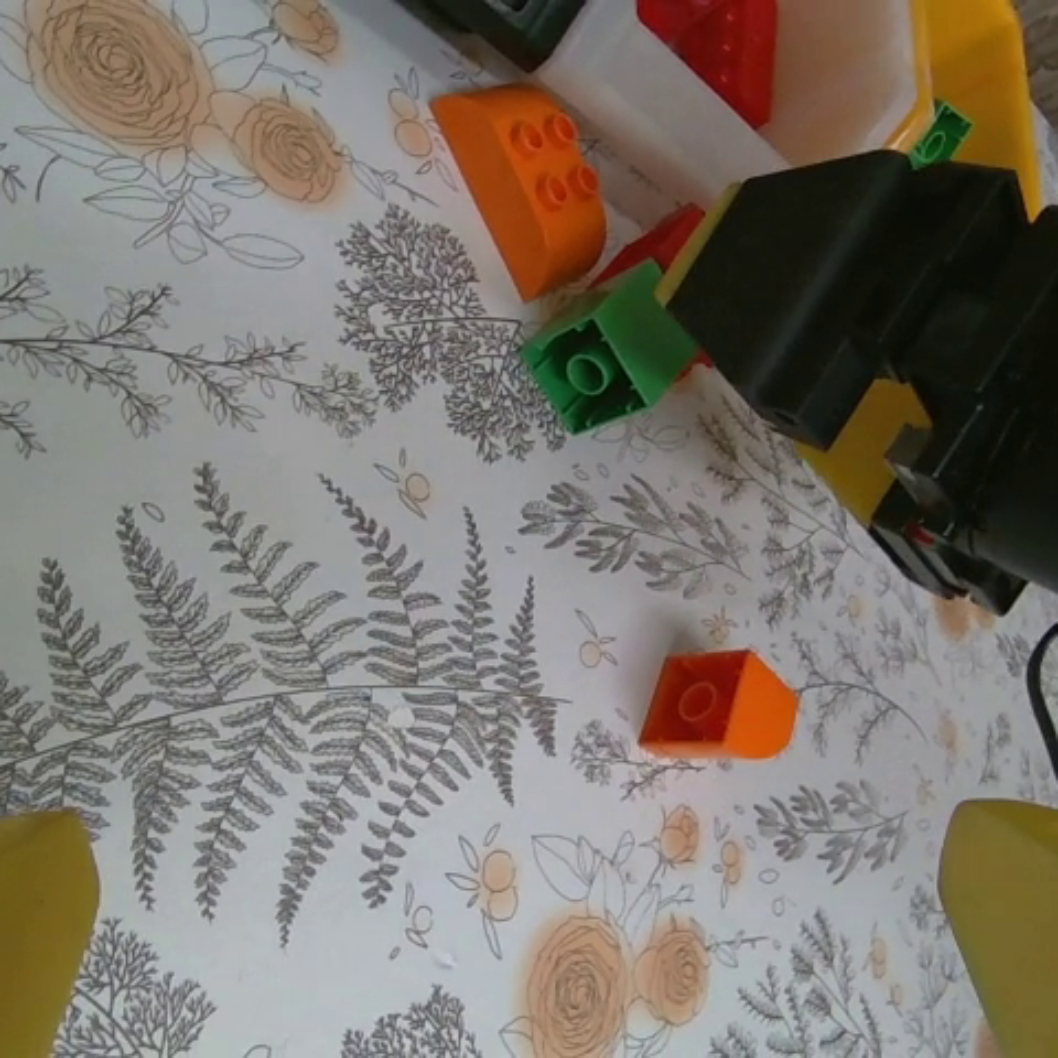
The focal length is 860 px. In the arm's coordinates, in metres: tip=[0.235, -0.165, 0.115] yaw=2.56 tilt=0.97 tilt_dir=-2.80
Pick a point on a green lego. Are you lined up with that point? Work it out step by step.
Green lego: at (609, 358)
Where the gripper would land if lowered straight down: (170, 811)
Gap right in the picture ≈ 0.103 m
Gap up in the picture ≈ 0.119 m
Picture right, in the arm's axes = (cos(yaw), sin(yaw)) = (cos(2.56), sin(2.56)) = (-0.836, 0.549)
Picture up, in the arm's axes = (-sin(yaw), cos(yaw)) = (-0.549, -0.836)
Move = gap right · picture right + gap up · picture up = 0.103 · (-0.836, 0.549) + 0.119 · (-0.549, -0.836) = (-0.151, -0.043) m
Goal = tip + move = (0.235, -0.165) + (-0.151, -0.043) = (0.084, -0.208) m
Length of the move = √((-0.151)² + (-0.043)²) = 0.157 m
Lined up (within 0.02 m)? 0.157 ≥ 0.02, so no
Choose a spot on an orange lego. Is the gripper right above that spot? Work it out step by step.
Orange lego: at (510, 137)
Where the gripper would land if lowered straight down: (170, 811)
Gap right in the picture ≈ 0.070 m
Gap up in the picture ≈ 0.179 m
Picture right, in the arm's axes = (cos(yaw), sin(yaw)) = (cos(2.56), sin(2.56)) = (-0.836, 0.549)
Picture up, in the arm's axes = (-sin(yaw), cos(yaw)) = (-0.549, -0.836)
Move = gap right · picture right + gap up · picture up = 0.070 · (-0.836, 0.549) + 0.179 · (-0.549, -0.836) = (-0.157, -0.111) m
Goal = tip + move = (0.235, -0.165) + (-0.157, -0.111) = (0.078, -0.276) m
Length of the move = √((-0.157)² + (-0.111)²) = 0.192 m
Lined up (within 0.02 m)? 0.192 ≥ 0.02, so no
